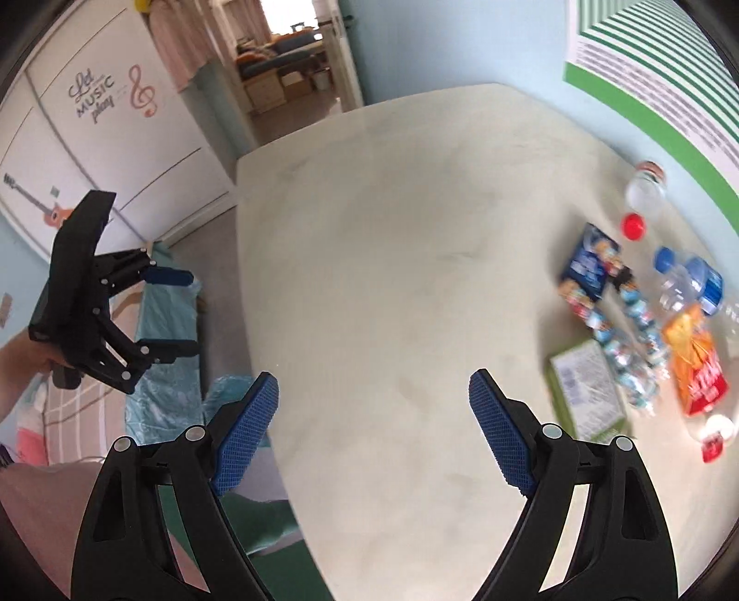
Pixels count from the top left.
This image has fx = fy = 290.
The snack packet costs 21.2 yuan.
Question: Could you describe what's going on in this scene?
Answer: A gripper with blue textured pads is held over a pale tabletop, with snack packets, boxes and plastic bottles gathered along the right side. On the left, someone's hand holds another black gripper in front of white cupboard doors. An open doorway at the top leads to another room.

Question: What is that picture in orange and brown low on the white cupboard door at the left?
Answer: It's a picture of a guitar.

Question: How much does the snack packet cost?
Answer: The snack packet costs 21.2 yuan.

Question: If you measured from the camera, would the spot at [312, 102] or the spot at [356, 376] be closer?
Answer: The spot at [356, 376].

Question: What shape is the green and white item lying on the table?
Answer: It's a rectangular box.

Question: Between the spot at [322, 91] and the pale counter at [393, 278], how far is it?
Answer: 3613 mm.

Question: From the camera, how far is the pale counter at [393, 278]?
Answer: 277 mm.

